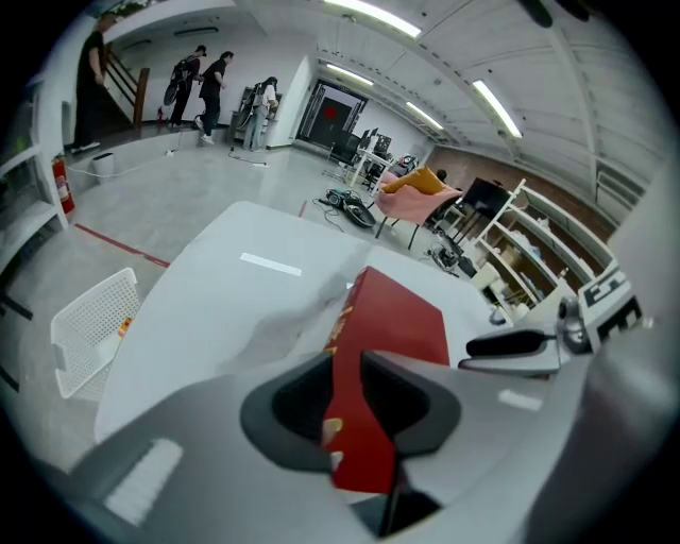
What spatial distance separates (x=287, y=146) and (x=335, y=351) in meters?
5.839

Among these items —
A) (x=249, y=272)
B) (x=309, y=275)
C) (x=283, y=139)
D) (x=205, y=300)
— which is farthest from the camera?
(x=283, y=139)

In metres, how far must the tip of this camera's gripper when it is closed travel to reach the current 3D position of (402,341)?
0.110

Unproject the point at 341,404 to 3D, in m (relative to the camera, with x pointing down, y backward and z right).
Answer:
(0.117, -0.117, -0.004)

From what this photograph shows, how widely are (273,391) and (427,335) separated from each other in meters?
0.224

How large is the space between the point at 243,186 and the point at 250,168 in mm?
708

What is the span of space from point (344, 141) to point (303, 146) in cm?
323.8

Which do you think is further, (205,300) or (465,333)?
(465,333)

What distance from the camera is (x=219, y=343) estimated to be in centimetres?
14.1

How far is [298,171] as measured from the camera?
231.5 cm

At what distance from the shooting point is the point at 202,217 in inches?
31.56

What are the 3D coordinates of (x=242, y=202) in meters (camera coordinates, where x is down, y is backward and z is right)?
(-0.170, -0.336, -0.254)

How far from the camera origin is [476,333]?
385mm

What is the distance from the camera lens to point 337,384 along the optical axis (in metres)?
0.129

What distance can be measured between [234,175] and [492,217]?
4.254m

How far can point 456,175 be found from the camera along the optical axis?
380.2 centimetres

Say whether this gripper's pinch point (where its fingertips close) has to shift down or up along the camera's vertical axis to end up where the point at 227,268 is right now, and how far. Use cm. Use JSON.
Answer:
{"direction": "up", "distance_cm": 5.8}

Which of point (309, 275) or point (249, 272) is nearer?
point (249, 272)

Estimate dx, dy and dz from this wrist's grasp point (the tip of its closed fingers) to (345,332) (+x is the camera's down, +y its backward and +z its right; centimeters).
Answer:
(1.3, -5.9, -0.8)

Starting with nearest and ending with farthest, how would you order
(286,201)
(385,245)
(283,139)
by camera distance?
(286,201), (385,245), (283,139)

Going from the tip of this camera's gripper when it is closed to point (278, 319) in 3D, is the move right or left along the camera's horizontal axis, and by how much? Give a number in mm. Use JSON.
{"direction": "left", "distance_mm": 95}

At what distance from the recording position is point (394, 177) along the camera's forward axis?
5.310ft

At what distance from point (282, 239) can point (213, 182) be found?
5.222ft

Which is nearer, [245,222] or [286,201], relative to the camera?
[245,222]

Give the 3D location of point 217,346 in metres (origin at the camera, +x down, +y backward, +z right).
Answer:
(0.082, -0.137, -0.140)

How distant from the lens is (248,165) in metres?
1.742

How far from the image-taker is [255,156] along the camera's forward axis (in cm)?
215.8
